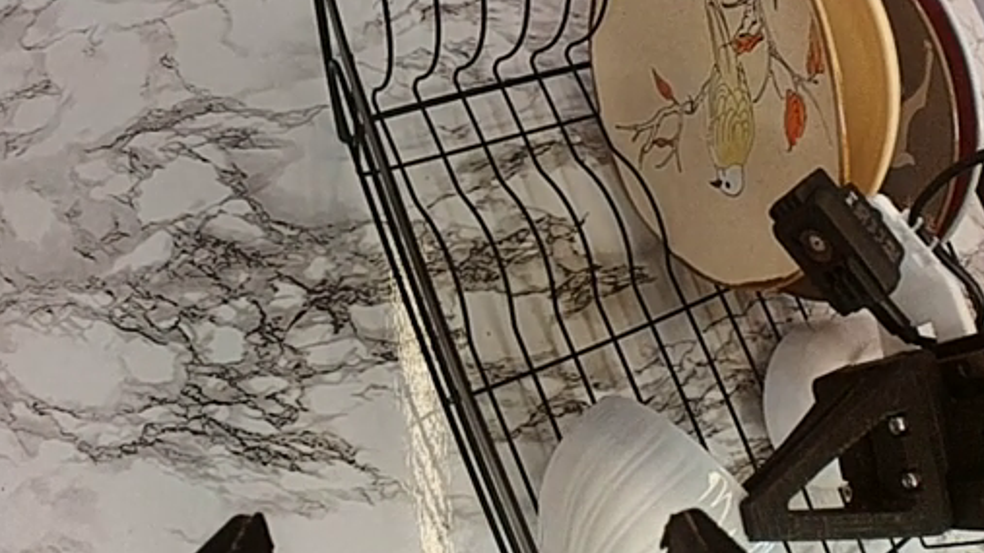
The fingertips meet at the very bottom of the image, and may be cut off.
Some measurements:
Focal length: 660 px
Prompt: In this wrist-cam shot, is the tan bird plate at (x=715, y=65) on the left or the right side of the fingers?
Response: right

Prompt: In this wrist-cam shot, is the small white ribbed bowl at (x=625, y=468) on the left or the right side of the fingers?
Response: right

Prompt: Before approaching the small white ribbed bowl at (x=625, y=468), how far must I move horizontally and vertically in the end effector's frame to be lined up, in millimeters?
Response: right by 55 / down by 82

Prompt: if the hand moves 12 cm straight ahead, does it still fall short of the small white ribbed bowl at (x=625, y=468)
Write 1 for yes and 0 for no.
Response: 0

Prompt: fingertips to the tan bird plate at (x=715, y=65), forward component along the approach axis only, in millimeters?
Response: 247

